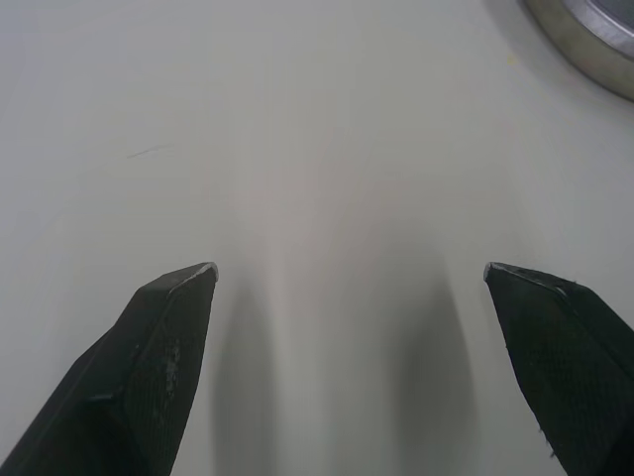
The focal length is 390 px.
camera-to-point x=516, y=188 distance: 12.0cm.
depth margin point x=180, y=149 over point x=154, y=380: 6.7cm.
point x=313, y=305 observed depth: 11.3cm.
